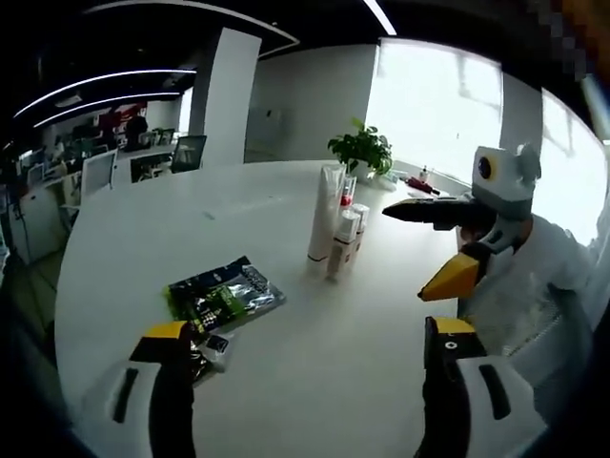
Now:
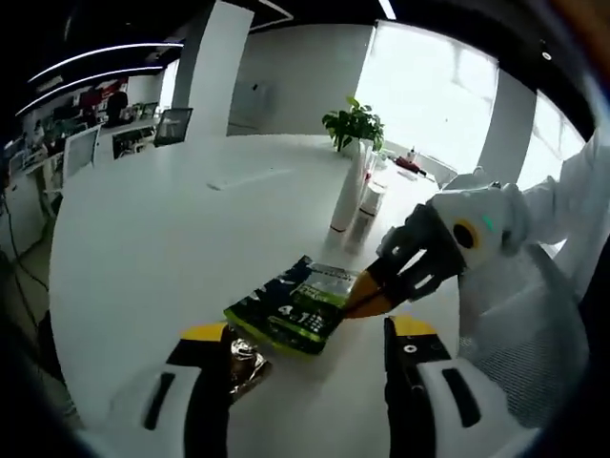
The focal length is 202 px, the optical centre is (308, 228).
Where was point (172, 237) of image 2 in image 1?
[163, 261]
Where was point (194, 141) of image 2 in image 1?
[204, 171]
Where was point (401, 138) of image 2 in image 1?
[413, 158]
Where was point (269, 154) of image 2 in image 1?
[272, 181]
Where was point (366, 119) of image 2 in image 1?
[371, 141]
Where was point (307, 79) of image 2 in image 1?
[318, 104]
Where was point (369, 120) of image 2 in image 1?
[375, 142]
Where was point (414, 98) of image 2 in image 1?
[423, 115]
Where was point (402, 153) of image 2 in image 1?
[415, 173]
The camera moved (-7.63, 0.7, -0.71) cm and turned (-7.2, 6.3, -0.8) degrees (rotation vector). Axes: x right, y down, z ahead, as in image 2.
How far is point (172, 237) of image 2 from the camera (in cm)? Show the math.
Match in image 1: (163, 261)
Lens distortion: too large to triangulate
Estimated depth ≈ 27.9 cm
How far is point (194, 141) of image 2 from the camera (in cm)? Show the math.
Match in image 1: (204, 171)
Lens distortion: too large to triangulate
Estimated depth ≈ 82.6 cm
